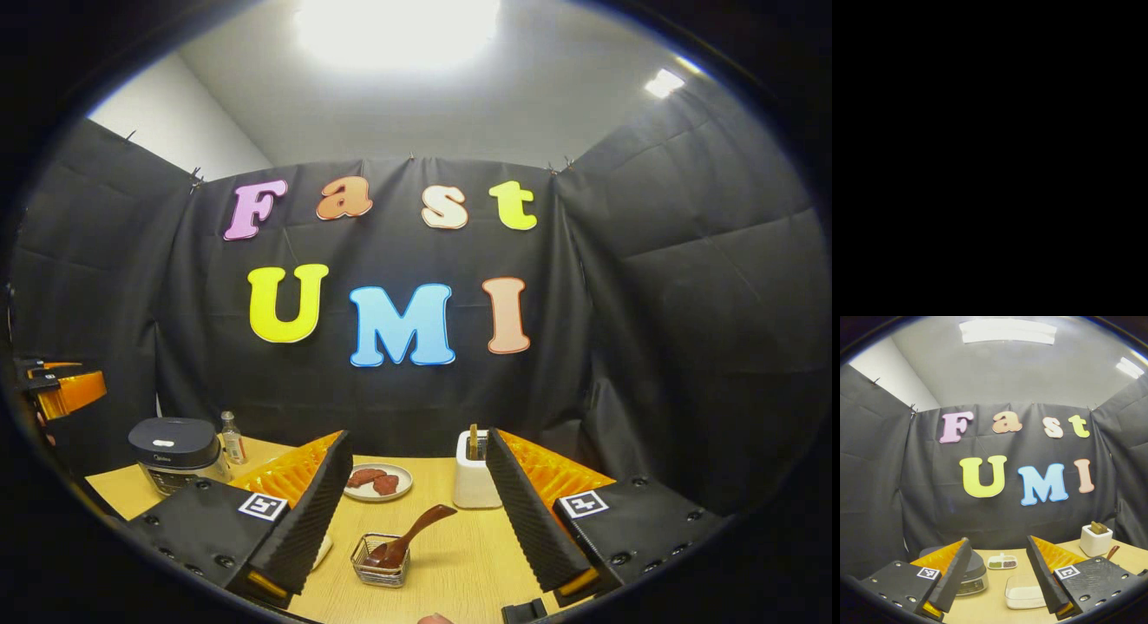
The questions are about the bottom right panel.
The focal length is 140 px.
- Is it the case that the point at (1003,455) lies farther from the camera than the point at (940,397)? Format: JSON
- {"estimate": false}
- Is it the case that the point at (1043,395) lies farther from the camera than the point at (1041,488)? Format: JSON
- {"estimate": true}
- Is it the case that the point at (974,518) lies farther from the camera than the point at (993,419)? Format: JSON
- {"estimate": false}
- Find the depth of the point at (964,473). I need it in centimeters. Format: JSON
- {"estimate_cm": 100.8}
